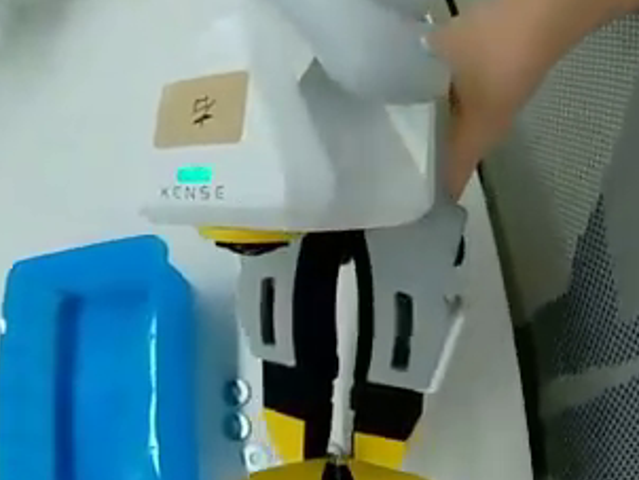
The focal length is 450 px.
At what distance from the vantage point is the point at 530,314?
0.837ft

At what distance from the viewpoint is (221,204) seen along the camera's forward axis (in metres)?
0.085

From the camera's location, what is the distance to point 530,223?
0.859 ft

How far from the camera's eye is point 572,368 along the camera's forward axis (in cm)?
22.4

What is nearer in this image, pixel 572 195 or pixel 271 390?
pixel 271 390

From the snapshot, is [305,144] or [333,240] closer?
[305,144]

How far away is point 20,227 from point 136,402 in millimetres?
198

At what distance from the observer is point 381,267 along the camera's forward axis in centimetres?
14.1

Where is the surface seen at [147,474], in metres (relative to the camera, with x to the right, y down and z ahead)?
(-0.102, 0.136, 0.220)

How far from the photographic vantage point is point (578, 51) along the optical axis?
0.216 metres

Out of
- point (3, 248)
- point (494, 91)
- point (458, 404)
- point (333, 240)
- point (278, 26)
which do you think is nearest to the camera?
point (278, 26)

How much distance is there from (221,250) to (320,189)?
0.208 meters

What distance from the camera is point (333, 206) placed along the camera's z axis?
84 millimetres

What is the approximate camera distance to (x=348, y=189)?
85 mm

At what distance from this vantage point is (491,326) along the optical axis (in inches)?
9.16

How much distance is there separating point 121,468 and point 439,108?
25.5 centimetres

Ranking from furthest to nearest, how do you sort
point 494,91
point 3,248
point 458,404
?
point 3,248, point 458,404, point 494,91

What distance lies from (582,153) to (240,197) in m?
0.230

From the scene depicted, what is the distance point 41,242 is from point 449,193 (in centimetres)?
31.7

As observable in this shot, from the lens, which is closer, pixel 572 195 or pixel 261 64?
pixel 261 64

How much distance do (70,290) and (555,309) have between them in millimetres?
315

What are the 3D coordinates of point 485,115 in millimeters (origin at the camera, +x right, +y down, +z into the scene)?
(56, -43, 141)

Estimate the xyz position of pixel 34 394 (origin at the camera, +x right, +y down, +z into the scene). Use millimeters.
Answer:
(-181, 96, 228)
